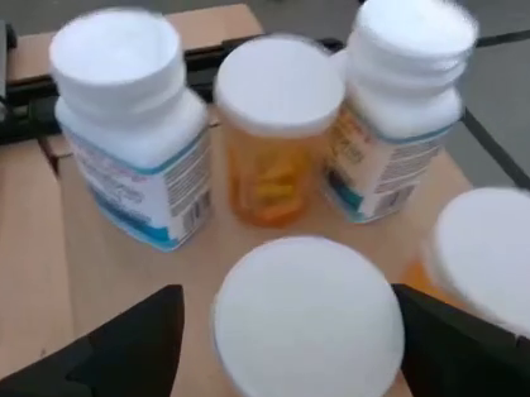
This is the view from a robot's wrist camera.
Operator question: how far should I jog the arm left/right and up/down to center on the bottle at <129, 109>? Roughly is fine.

5 cm left, 5 cm up

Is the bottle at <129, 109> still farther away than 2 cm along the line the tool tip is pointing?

Yes

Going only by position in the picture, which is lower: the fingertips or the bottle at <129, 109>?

The fingertips

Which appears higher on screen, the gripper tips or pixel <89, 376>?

The gripper tips

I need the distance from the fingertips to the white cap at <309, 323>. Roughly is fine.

2 cm

